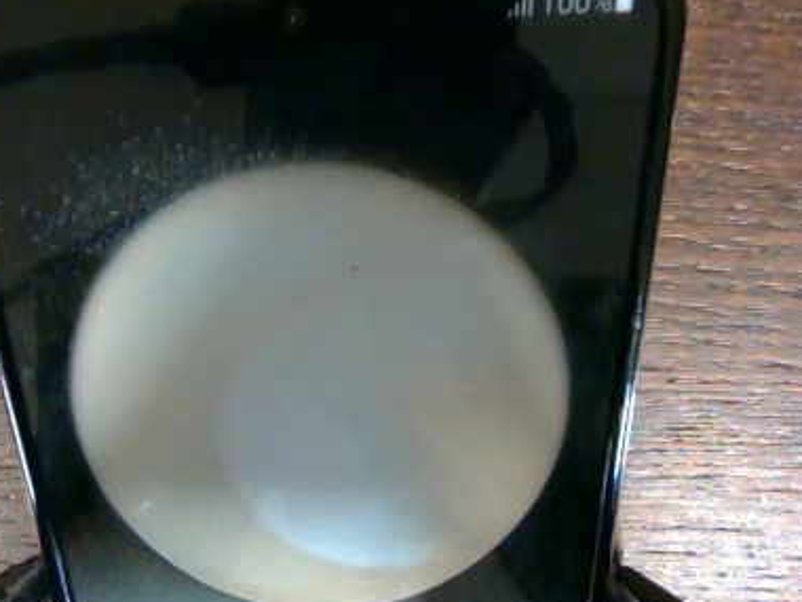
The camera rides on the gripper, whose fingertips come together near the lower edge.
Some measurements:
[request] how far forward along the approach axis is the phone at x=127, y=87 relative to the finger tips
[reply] It's 0.006 m.
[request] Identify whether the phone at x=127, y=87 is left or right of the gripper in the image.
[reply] Left, no doubt.
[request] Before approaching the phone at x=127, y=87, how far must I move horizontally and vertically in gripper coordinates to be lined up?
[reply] Go 0.022 m left and 0.066 m up.
